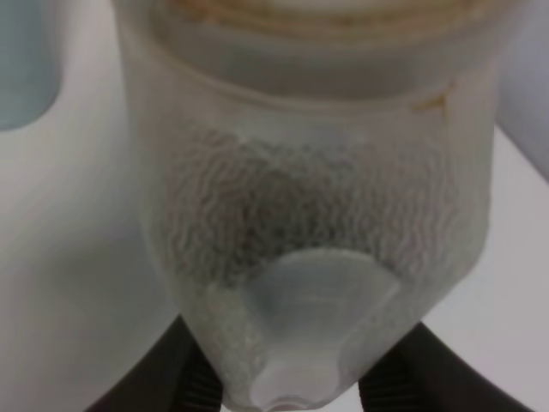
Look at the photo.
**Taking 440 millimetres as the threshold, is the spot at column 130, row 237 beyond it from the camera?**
no

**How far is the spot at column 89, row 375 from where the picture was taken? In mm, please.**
231 millimetres

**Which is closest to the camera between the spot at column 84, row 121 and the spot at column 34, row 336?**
the spot at column 34, row 336

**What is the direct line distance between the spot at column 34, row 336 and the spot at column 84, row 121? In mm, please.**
121 millimetres

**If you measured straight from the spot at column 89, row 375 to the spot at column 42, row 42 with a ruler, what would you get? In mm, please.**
157 millimetres

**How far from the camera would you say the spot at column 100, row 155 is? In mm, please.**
286 millimetres

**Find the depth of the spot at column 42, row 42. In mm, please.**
252 millimetres

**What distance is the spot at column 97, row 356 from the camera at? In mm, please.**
235 millimetres

